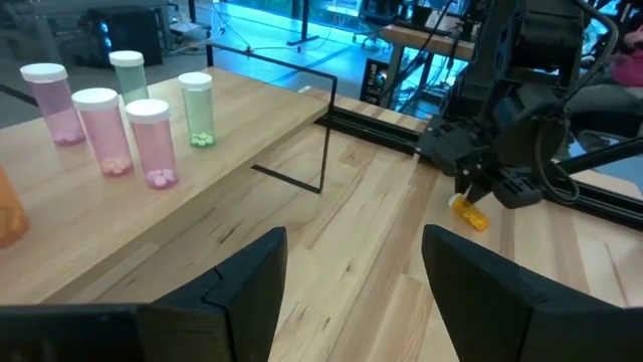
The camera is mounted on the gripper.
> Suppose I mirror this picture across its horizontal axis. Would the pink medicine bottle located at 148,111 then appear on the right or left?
left
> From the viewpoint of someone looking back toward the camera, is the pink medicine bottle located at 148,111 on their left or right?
right
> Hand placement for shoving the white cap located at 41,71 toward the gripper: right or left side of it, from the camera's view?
left
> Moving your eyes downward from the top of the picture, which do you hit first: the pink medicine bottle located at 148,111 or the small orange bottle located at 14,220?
the pink medicine bottle
